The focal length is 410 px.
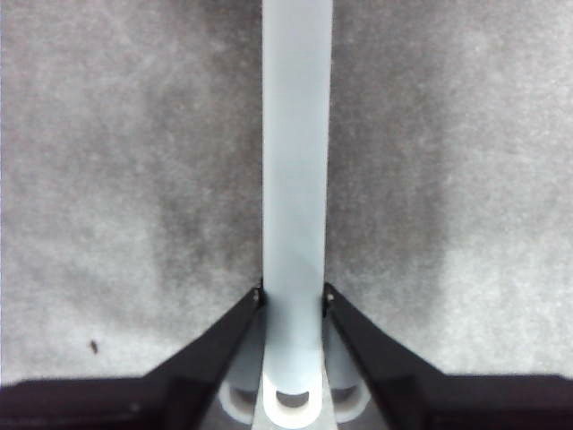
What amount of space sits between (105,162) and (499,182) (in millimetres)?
127

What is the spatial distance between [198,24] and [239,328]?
0.300 feet

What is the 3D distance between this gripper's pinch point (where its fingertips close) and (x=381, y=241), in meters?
0.034

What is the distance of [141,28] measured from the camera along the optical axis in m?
0.125

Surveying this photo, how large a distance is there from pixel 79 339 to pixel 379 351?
98 mm

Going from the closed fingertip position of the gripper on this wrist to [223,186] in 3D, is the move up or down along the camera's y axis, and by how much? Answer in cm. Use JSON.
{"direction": "up", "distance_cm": 3.6}

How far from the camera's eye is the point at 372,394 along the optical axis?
0.078 meters

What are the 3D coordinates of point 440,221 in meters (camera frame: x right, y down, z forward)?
(0.048, 0.002, 0.134)

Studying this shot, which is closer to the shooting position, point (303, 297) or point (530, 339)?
point (303, 297)

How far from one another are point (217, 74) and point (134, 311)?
0.080m

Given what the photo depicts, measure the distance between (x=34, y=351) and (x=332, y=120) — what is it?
0.121 metres

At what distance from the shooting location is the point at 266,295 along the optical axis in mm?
119

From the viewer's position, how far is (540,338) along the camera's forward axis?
0.458 feet

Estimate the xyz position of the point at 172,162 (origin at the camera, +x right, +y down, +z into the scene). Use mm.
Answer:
(-38, -17, 128)

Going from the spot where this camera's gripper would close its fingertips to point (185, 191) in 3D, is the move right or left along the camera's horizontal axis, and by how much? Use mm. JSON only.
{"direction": "left", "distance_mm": 34}

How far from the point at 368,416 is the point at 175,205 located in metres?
0.083

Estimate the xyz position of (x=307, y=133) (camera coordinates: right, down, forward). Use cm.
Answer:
(0.4, -2.2, 10.7)

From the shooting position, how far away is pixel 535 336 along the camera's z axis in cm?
14.0

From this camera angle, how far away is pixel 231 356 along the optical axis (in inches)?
3.47

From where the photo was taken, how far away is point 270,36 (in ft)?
0.340

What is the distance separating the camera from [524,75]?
133mm

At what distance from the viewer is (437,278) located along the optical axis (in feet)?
0.446

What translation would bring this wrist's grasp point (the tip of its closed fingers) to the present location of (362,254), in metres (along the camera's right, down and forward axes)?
(0.023, -0.014, 0.001)
